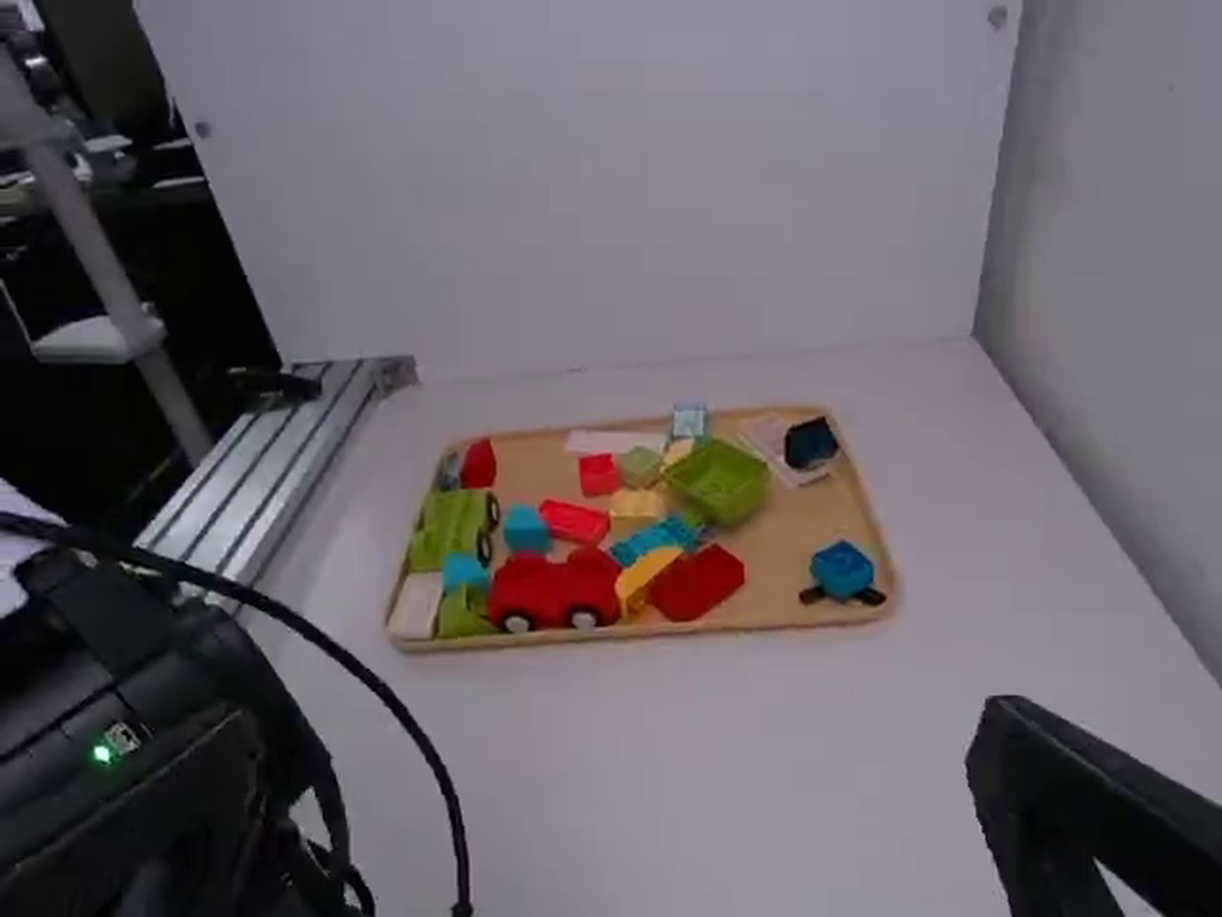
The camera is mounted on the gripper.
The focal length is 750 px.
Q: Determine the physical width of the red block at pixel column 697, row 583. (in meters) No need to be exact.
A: Around 0.04 m, I'd say.
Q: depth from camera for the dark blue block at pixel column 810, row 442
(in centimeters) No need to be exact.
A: The dark blue block at pixel column 810, row 442 sits about 61 cm away.
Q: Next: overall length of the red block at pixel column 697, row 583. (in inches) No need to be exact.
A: About 3 in, I think.
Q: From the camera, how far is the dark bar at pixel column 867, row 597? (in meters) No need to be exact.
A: Approximately 0.52 m.
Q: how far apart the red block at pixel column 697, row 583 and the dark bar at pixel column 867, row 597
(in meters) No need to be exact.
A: Estimated: 0.12 m.
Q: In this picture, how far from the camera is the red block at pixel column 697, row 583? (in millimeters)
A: I'd say 535 mm.
